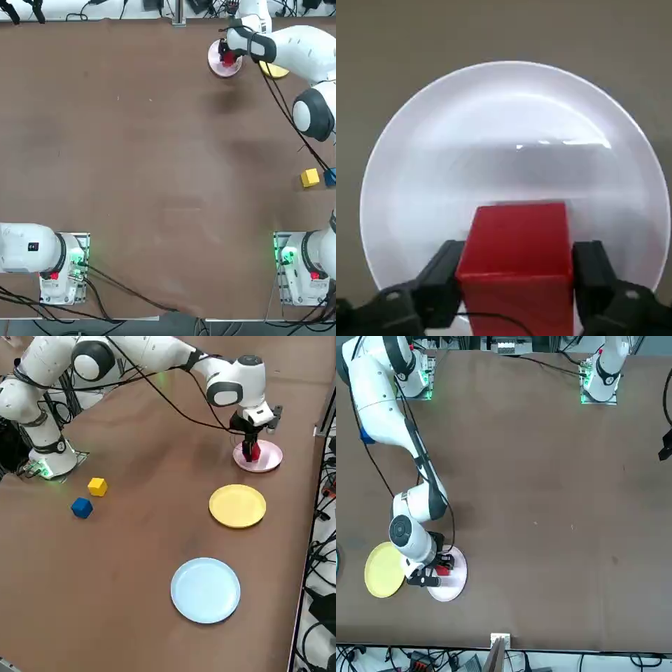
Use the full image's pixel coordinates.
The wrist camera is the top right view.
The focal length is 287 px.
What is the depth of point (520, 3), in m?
0.180
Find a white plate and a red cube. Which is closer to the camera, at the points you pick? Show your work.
White plate: pixel (518, 122), depth ≈ 17.6 cm
Red cube: pixel (518, 255), depth ≈ 12.2 cm
Compare the depths: 12.2 < 17.6
Answer: red cube
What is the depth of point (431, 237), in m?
0.184
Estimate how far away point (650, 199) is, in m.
0.165
